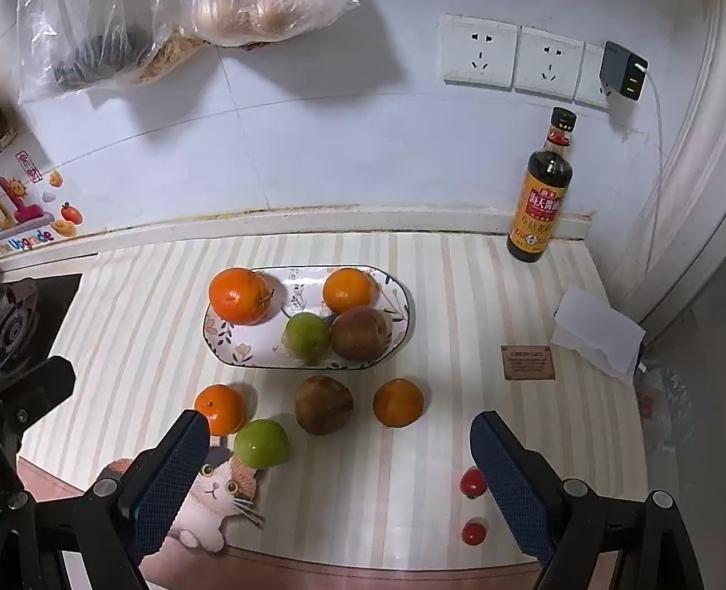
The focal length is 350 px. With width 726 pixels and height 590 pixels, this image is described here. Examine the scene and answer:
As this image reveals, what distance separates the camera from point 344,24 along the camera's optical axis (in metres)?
0.303

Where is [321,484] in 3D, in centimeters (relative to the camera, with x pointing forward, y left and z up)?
(34.1, 4.3, -20.6)

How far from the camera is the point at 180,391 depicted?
41.2 cm

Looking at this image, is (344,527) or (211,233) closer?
(344,527)

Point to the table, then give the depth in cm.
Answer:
(398, 500), 32.7 cm

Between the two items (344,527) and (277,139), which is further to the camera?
(277,139)

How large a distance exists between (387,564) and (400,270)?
38.3 cm

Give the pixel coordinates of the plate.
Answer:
[401,295]

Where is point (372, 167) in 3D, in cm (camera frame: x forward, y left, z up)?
(47.4, -1.5, 18.0)

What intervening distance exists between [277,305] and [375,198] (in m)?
0.216

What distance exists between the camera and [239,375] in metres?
0.422

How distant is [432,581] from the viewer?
0.268 m

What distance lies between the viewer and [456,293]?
479mm

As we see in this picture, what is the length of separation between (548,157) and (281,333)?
16.45 inches

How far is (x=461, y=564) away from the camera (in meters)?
0.276

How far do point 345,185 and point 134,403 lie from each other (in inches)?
17.41

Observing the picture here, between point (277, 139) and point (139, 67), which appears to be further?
point (277, 139)

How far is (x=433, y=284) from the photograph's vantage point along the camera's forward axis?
490 mm

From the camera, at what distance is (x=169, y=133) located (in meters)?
0.409
